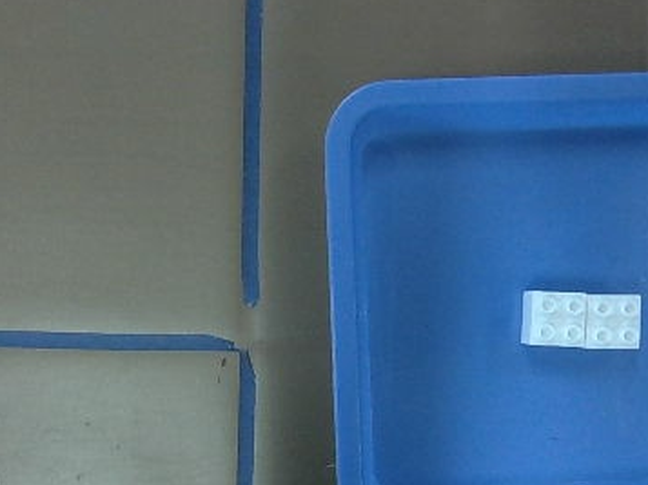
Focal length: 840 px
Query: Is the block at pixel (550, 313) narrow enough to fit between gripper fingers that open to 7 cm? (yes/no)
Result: Yes.
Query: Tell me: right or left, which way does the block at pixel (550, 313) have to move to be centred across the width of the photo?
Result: Left.
